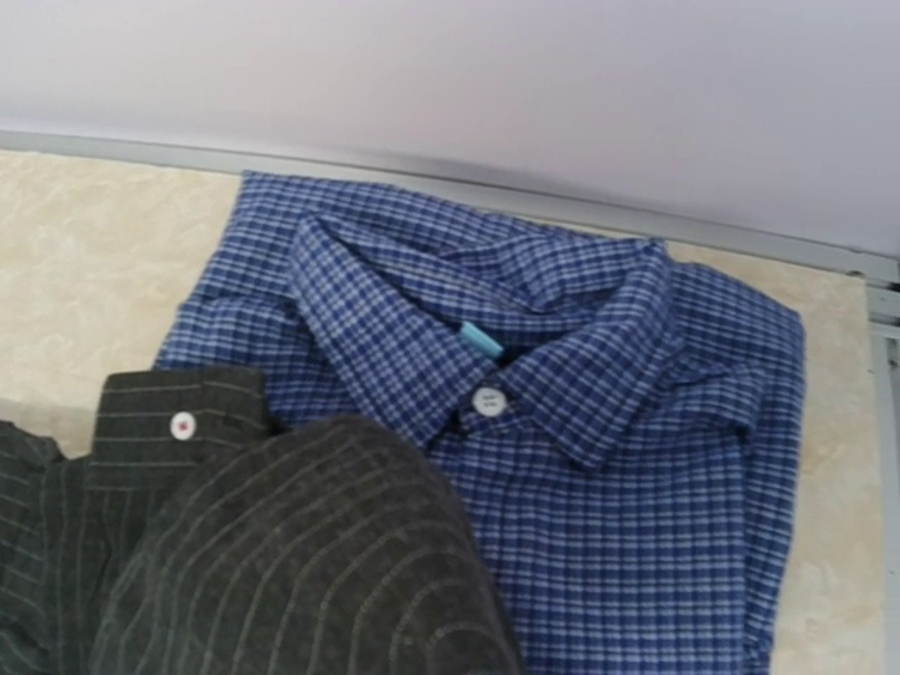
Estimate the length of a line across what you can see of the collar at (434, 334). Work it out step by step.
Actual span ≈ 15.7 cm
Endpoints: (306, 320), (668, 360)
Span in pixels = √((668 - 306)² + (360 - 320)²) = 364 px
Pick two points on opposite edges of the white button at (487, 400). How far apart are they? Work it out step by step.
Actual span ≈ 1.4 cm
Endpoints: (474, 394), (504, 409)
Span in pixels = √((504 - 474)² + (409 - 394)²) = 34 px
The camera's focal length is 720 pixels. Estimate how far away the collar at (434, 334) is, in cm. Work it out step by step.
Depth = focal length · actual span / span in pixels = 720 · 15.7 / 364 = 31.1 cm
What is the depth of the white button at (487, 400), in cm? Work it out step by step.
Depth = focal length · actual span / span in pixels = 720 · 1.4 / 34 = 29.6 cm
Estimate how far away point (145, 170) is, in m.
0.495
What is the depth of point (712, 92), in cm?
39.4
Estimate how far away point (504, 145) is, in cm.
46.5
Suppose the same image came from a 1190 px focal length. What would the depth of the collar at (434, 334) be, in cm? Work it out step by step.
Depth = focal length · actual span / span in pixels = 1190 · 15.7 / 364 = 51.3 cm
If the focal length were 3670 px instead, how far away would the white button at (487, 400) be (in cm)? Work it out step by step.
Depth = focal length · actual span / span in pixels = 3670 · 1.4 / 34 = 151.1 cm
